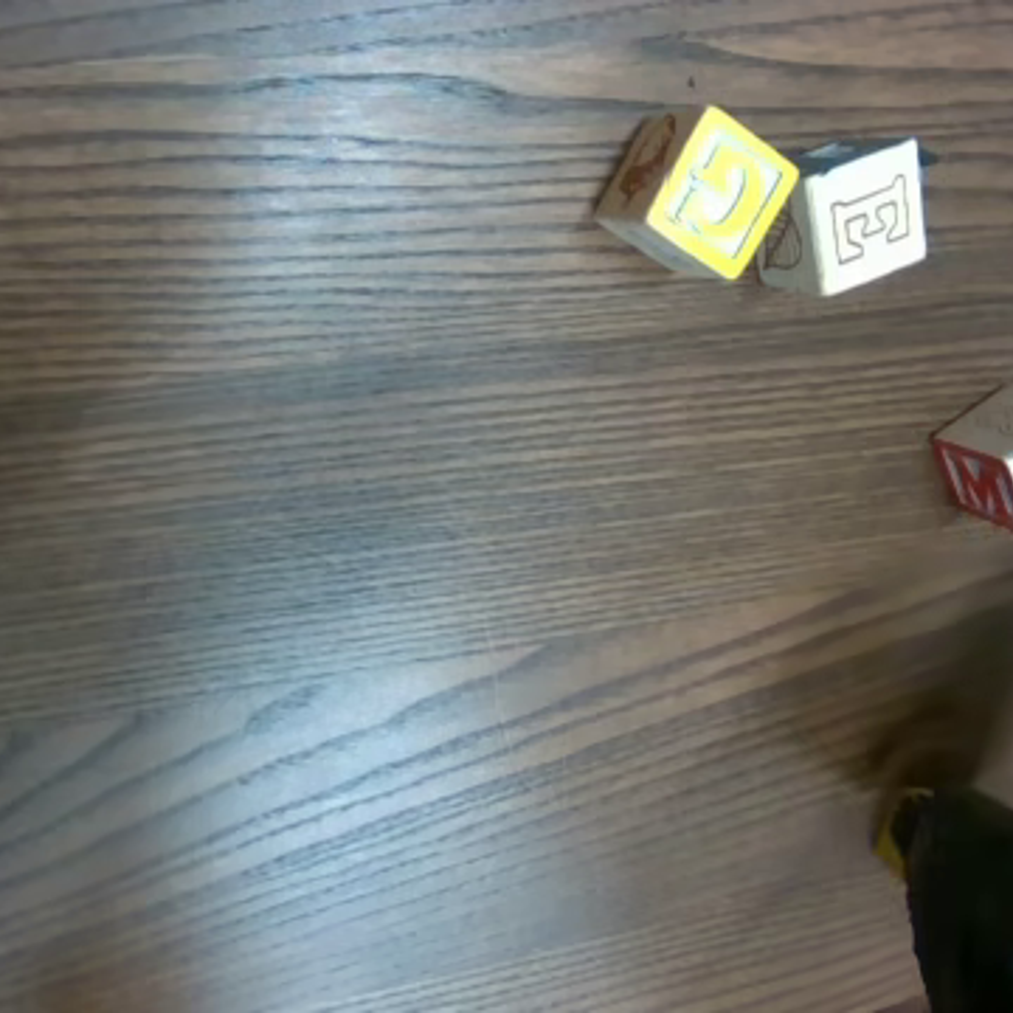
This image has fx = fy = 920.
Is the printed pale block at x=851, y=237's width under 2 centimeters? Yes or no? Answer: No.
